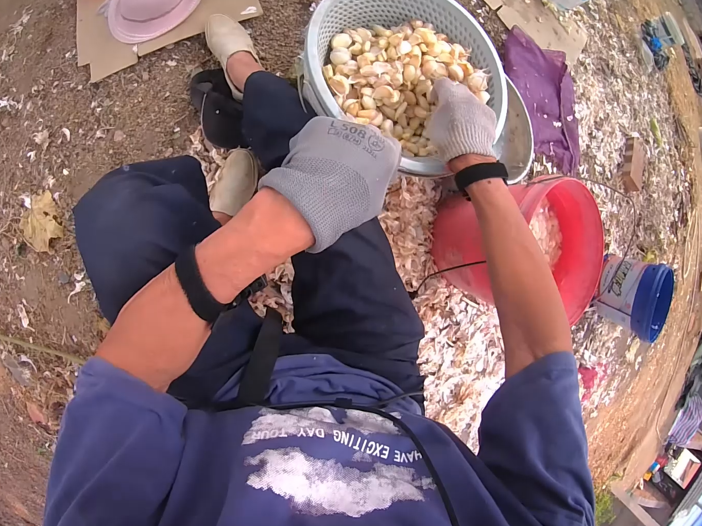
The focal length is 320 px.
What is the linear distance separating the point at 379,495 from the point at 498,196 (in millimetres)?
328

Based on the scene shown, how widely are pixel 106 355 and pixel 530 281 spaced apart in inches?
16.42

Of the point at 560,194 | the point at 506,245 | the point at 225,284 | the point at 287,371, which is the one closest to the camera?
the point at 225,284

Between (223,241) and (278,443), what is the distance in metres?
0.169

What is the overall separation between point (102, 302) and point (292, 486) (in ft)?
0.812

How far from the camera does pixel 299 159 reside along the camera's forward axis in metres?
0.241

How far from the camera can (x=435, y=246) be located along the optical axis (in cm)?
79.6

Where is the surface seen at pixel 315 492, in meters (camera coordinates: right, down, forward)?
(-0.019, 0.177, 0.197)

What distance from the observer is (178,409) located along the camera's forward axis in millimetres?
235

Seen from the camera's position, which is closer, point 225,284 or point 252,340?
point 225,284

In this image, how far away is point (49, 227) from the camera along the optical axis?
567mm

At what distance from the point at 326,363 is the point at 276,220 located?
23.9 centimetres

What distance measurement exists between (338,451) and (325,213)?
19.7 cm

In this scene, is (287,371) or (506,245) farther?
(287,371)

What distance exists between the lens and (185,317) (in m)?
0.221

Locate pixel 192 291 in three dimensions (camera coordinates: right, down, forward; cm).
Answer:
(-12.1, 2.3, 22.2)

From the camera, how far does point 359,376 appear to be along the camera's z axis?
39.4 centimetres

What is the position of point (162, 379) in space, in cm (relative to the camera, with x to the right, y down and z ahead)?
(-16.2, 10.5, 23.0)

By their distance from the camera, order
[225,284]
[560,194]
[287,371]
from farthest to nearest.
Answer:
[560,194] > [287,371] > [225,284]

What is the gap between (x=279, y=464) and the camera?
0.194 m

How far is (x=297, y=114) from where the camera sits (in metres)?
0.454

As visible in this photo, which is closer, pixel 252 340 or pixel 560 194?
pixel 252 340

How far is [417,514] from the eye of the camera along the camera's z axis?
181mm
